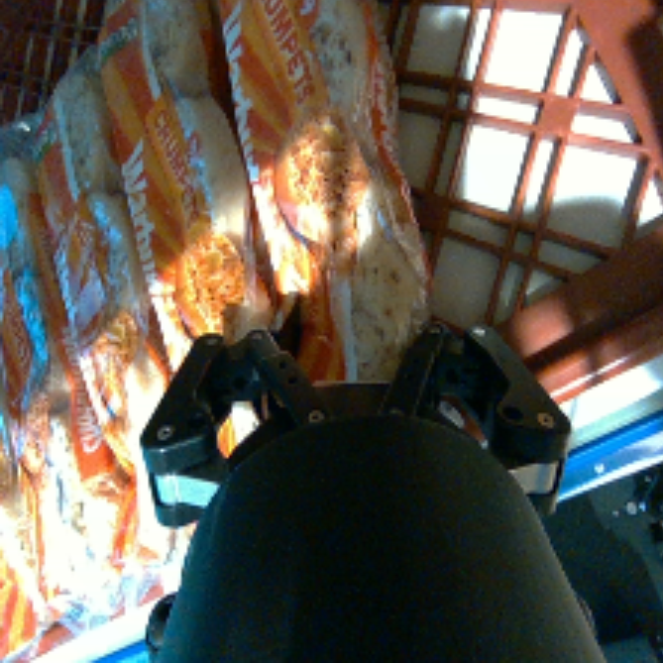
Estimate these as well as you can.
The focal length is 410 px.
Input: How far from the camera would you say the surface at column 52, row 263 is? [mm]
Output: 259 mm.
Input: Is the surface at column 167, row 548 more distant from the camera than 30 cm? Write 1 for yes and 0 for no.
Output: 0
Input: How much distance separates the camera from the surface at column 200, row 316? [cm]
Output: 19.0 cm.
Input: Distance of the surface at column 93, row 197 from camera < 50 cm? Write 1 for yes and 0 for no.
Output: 1
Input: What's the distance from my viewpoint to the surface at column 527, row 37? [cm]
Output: 18.1 cm, roughly.
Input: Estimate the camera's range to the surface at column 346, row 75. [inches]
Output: Roughly 6.3 in.
